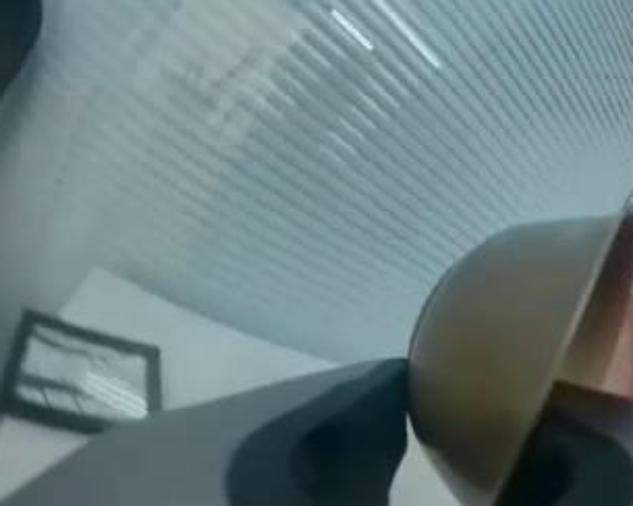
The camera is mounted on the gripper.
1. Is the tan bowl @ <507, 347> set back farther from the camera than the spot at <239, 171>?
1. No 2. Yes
1.
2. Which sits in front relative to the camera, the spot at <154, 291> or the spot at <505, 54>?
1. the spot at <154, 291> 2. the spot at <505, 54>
2.
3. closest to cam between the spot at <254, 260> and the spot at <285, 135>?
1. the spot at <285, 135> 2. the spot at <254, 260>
1.
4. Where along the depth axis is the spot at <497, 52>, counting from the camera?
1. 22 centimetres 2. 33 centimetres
2.
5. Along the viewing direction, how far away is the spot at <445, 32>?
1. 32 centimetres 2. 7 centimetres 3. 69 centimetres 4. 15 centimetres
1.
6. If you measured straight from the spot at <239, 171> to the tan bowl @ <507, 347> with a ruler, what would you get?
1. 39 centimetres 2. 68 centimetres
1.
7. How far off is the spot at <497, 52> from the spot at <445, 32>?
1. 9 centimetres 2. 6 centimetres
1.
